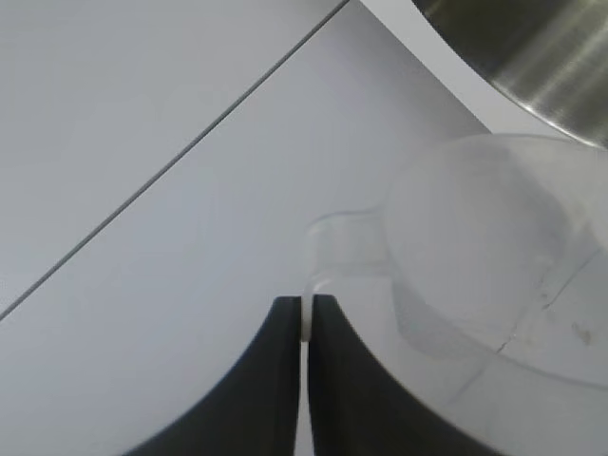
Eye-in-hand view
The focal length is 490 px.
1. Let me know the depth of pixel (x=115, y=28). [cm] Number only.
56.2
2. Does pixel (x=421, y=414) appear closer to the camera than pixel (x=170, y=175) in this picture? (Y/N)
Y
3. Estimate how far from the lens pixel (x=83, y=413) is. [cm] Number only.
46.1
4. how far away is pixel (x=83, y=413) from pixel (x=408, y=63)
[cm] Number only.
49.1
